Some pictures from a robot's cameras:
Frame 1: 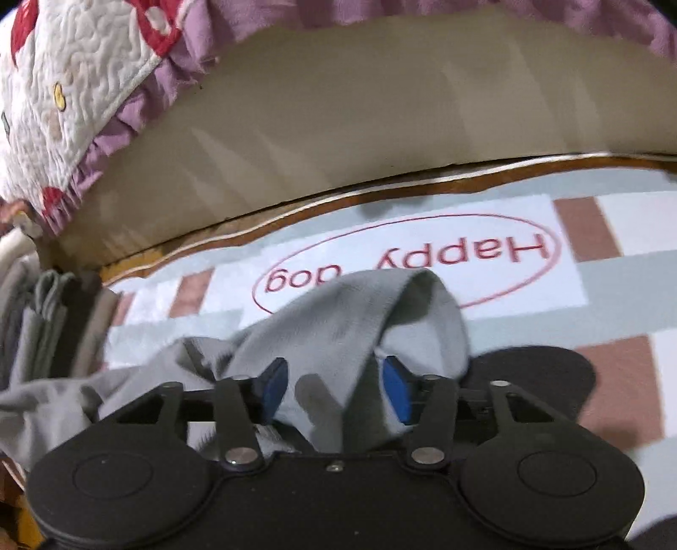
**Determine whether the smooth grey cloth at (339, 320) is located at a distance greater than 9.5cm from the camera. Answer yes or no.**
Yes.

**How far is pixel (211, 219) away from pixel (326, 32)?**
28.0cm.

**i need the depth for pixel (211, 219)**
38.6cm.

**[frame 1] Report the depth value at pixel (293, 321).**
16.8cm.

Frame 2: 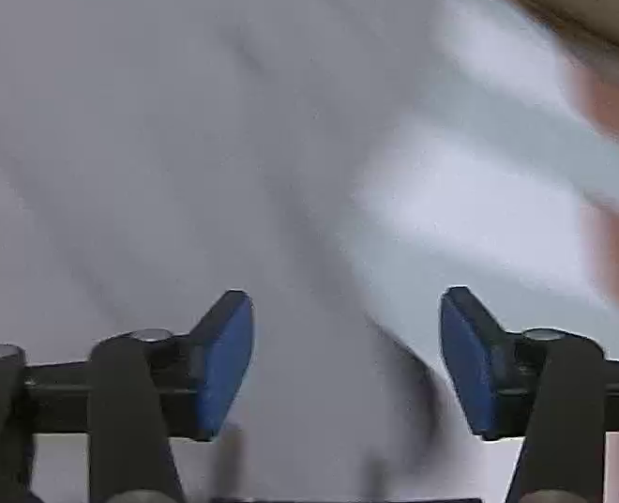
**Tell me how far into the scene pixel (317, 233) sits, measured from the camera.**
29.6cm.

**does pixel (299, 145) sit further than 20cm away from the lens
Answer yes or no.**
Yes.

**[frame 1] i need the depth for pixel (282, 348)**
16.6cm.

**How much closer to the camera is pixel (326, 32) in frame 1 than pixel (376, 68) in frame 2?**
18.5cm.

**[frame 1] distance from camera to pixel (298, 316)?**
16.8cm.

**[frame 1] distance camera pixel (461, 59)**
16.9cm.

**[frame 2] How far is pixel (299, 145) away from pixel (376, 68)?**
7.5cm.

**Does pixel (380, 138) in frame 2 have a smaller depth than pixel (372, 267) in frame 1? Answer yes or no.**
No.

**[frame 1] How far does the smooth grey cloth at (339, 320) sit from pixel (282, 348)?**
3.4cm.

